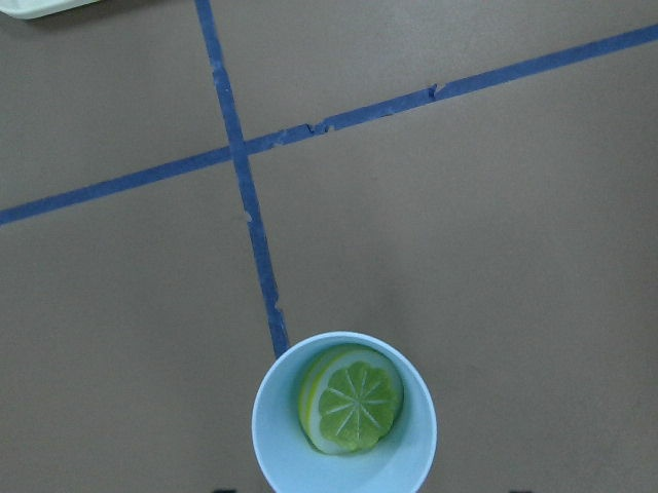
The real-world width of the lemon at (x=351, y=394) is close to 6 centimeters.
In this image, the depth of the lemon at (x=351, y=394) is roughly 25 centimeters.
